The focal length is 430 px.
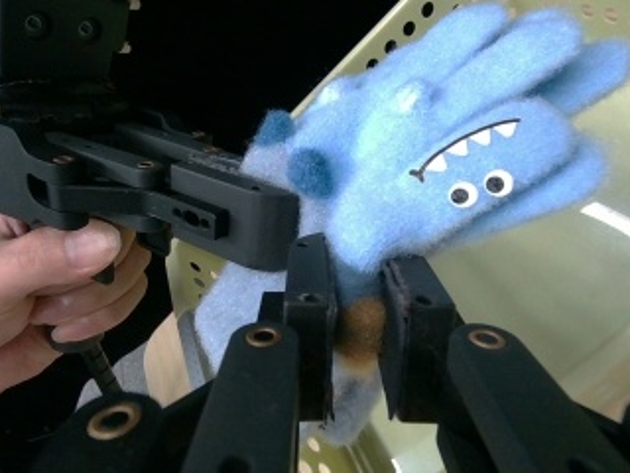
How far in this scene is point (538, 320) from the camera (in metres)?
0.21

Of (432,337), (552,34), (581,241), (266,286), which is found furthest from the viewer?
(581,241)

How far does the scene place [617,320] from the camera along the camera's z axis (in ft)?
0.61

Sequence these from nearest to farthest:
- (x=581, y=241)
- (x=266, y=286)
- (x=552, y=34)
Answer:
(x=552, y=34), (x=266, y=286), (x=581, y=241)

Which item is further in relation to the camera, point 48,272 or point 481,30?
point 48,272

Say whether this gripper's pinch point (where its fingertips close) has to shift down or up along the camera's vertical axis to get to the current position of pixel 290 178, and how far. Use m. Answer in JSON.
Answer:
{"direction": "up", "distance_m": 0.023}

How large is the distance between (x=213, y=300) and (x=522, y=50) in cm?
11.1

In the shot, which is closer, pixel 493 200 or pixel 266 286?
pixel 493 200

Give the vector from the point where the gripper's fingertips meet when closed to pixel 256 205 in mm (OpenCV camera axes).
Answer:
(-22, -15, 3)

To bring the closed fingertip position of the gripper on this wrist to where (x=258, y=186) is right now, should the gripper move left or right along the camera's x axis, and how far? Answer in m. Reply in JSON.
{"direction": "left", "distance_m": 0.022}

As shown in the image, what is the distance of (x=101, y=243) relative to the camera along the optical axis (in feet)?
0.46

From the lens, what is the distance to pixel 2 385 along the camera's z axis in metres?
0.19

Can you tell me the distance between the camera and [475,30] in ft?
0.38

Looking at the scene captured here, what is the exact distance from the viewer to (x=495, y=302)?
22.2 cm

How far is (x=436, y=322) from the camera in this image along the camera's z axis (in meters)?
0.07

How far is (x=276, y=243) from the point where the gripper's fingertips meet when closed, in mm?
20

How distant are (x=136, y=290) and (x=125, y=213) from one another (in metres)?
0.09

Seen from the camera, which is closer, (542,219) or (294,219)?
(294,219)

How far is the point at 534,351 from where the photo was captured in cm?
20.0

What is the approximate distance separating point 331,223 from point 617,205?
16.7cm

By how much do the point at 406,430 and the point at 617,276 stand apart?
0.12m

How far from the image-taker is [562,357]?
0.632ft

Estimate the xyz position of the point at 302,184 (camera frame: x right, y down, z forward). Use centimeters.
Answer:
(-0.4, -1.5, 12.1)

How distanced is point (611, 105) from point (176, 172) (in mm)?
235

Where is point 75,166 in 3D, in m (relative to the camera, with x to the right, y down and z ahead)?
(-0.070, -0.021, 0.124)

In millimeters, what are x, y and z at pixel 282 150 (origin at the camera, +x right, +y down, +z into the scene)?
(-9, -25, 124)

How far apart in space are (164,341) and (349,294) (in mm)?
321
